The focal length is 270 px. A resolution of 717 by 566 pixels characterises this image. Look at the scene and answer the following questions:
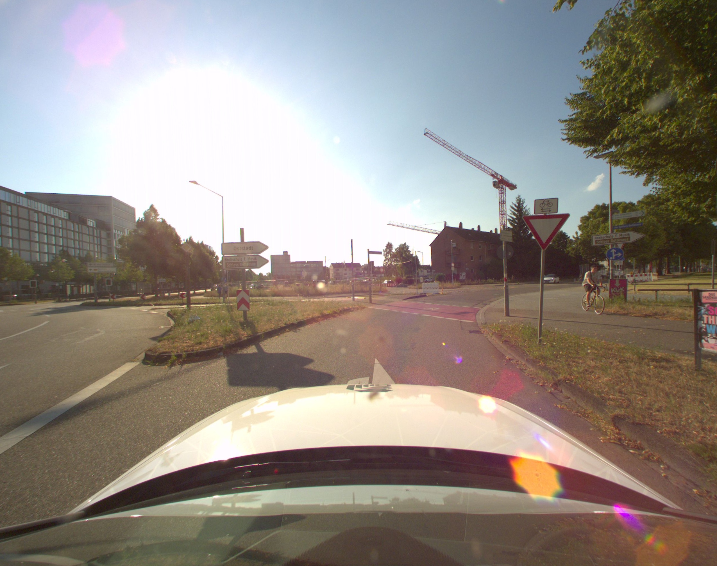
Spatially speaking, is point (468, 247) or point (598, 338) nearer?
point (598, 338)

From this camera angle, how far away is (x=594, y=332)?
6.65 m

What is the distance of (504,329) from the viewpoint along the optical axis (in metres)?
7.10

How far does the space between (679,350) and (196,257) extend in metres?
73.2

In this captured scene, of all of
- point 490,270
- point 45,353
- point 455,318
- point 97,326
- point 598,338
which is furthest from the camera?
point 490,270

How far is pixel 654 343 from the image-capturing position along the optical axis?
17.9ft

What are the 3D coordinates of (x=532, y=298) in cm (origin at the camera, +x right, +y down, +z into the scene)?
(1088, 94, 1671)

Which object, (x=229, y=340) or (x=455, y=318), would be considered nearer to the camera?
(x=229, y=340)

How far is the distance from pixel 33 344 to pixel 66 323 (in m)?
5.80

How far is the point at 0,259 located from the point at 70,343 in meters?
77.5

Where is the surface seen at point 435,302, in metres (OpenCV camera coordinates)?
(4.77, 1.18, 16.56)

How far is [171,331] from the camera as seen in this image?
8.70 metres

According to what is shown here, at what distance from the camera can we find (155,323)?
1199 centimetres

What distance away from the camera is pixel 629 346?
4.72 m

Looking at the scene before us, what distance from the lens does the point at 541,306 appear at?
12.5m

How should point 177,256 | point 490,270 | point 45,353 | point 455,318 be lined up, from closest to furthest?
1. point 45,353
2. point 455,318
3. point 177,256
4. point 490,270

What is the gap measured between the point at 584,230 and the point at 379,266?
66.8 metres

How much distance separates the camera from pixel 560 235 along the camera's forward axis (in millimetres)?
71279

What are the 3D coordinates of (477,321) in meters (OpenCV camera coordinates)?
(4.12, 1.30, 9.30)

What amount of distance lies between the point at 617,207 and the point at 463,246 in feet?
157

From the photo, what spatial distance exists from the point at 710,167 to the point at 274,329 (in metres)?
9.06

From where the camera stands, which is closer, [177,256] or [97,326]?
[97,326]

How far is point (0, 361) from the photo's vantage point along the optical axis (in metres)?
5.97
